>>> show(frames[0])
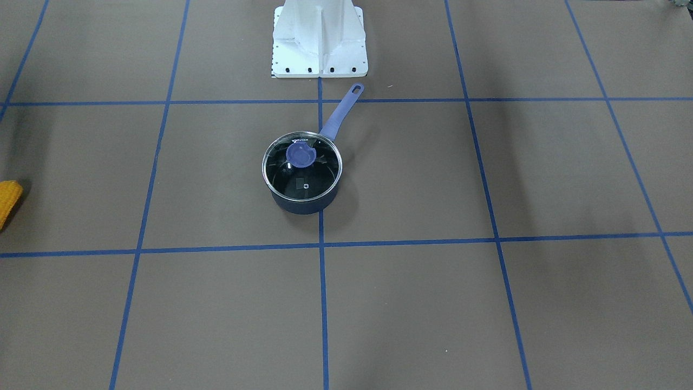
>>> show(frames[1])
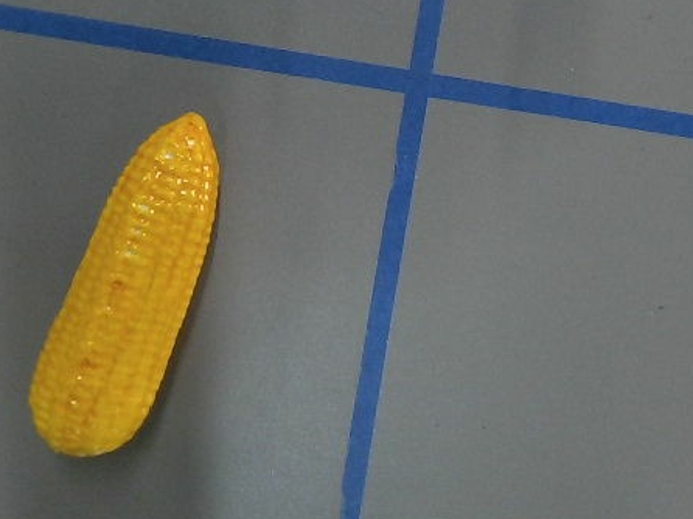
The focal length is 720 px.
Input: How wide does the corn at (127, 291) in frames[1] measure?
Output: 43 millimeters
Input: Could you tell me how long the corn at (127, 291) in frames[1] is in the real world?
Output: 135 millimeters
